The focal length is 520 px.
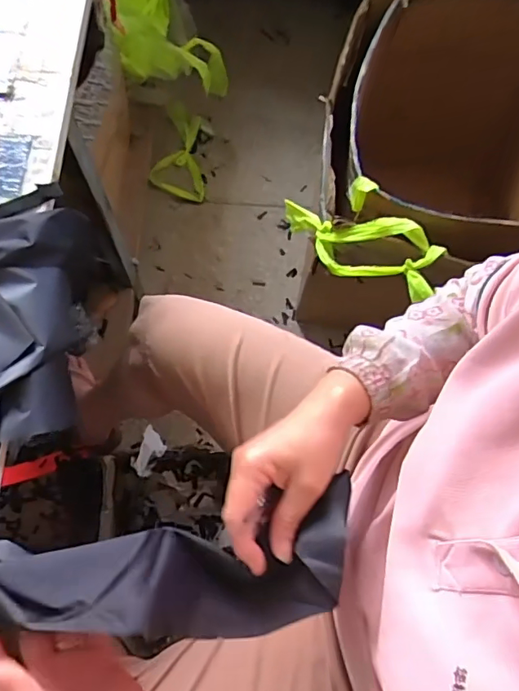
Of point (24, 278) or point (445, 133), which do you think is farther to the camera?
point (445, 133)

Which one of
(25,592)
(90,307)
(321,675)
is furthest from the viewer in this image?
(90,307)

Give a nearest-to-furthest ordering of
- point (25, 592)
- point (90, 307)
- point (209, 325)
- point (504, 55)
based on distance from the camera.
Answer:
point (25, 592)
point (209, 325)
point (90, 307)
point (504, 55)

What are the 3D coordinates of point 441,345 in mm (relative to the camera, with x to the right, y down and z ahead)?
(156, 0, 441)

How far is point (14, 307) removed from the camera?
503 millimetres

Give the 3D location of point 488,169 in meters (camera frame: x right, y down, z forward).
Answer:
(0.661, -0.508, 1.491)

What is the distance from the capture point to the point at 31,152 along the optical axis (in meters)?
0.573

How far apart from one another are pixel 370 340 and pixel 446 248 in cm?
46.4

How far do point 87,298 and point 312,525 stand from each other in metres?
0.847

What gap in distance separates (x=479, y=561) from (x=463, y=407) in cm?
9.6

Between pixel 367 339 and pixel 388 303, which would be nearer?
pixel 367 339

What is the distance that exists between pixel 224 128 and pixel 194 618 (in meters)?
1.387

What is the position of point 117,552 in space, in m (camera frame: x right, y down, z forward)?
(-0.111, 0.162, 0.404)

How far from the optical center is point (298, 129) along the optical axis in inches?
62.29

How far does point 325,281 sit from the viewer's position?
1.231 metres

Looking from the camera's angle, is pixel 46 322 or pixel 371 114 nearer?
pixel 46 322

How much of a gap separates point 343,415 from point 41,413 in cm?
28.2

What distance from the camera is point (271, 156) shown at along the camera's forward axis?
149.7 centimetres

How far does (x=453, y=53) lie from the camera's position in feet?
3.777

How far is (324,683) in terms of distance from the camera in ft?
1.596

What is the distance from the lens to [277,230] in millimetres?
1405

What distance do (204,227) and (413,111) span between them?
0.591 metres

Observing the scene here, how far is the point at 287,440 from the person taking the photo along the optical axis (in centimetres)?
38.8
